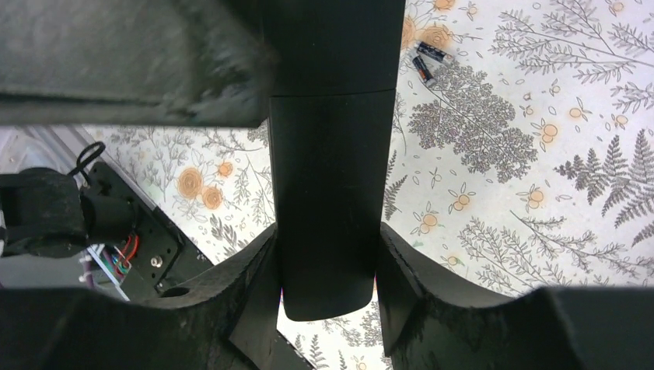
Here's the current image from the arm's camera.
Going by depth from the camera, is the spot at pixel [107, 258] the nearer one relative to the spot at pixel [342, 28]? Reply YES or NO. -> NO
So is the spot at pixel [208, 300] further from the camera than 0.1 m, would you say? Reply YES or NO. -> NO
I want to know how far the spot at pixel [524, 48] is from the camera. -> Close to 0.309 m.
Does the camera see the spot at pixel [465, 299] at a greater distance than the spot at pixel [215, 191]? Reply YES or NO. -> NO
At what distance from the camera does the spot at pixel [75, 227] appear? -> The depth is 0.349 m.
